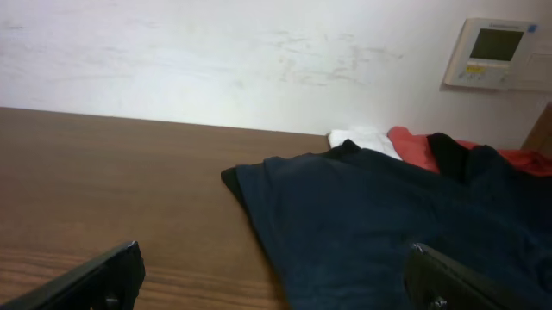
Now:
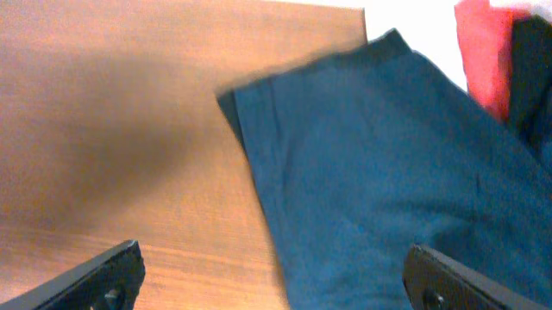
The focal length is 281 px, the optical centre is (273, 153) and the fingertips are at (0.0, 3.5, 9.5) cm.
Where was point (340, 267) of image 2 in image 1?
[334, 276]
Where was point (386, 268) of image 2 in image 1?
[376, 275]
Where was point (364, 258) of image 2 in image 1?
[354, 270]
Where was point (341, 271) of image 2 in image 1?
[336, 279]
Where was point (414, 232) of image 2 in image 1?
[394, 249]
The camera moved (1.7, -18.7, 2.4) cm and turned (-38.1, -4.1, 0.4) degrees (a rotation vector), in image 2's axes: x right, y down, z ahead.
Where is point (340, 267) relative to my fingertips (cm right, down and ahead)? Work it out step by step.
Match in image 1: (334, 276)
Lens distortion: small
Corrected for the turn = (334, 276) rotated by (38.1, 4.1, -0.4) degrees = (352, 80)
Shift in y = 80 − 267 = -187 px
Pixels from centre = 80 − 153 = -73 px
Depth = (focal length × move down − pixels from centre × move ahead) ÷ shift = (281 × (-18.7) − (-73) × 2.4) ÷ (-187) = (-5254.7 − (-175.2)) ÷ (-187) = -5079.5 ÷ (-187) = 27.2 cm
Right of the camera = (x − centre x) × depth ÷ focal length = (340 − 273) × 27.2 ÷ 281 = 6.5 cm
Down from the camera = (y − centre y) × depth ÷ focal length = (267 − 153) × 27.2 ÷ 281 = 11.0 cm
From the fingertips = (right, down, depth) − fingertips = (6.5, 11.0, 27.2) − (0.0, 3.5, 9.5) = (6.5, 7.5, 17.7) cm
Between the fingers? no
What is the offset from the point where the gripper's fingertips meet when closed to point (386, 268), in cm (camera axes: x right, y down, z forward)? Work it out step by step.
Match in image 1: (376, 275)
Lens distortion: small
Corrected for the turn = (376, 275) rotated by (38.1, 4.1, -0.4) degrees = (394, 79)
Shift in y = 79 − 268 = -189 px
Pixels from centre = 79 − 153 = -74 px
Depth = (focal length × move down − pixels from centre × move ahead) ÷ shift = (281 × (-18.7) − (-74) × 2.4) ÷ (-189) = (-5254.7 − (-177.6)) ÷ (-189) = -5077.1 ÷ (-189) = 26.9 cm
Right of the camera = (x − centre x) × depth ÷ focal length = (386 − 273) × 26.9 ÷ 281 = 10.8 cm
Down from the camera = (y − centre y) × depth ÷ focal length = (268 − 153) × 26.9 ÷ 281 = 11.0 cm
From the fingertips = (right, down, depth) − fingertips = (10.8, 11.0, 26.9) − (0.0, 3.5, 9.5) = (10.8, 7.5, 17.4) cm
Between the fingers? no
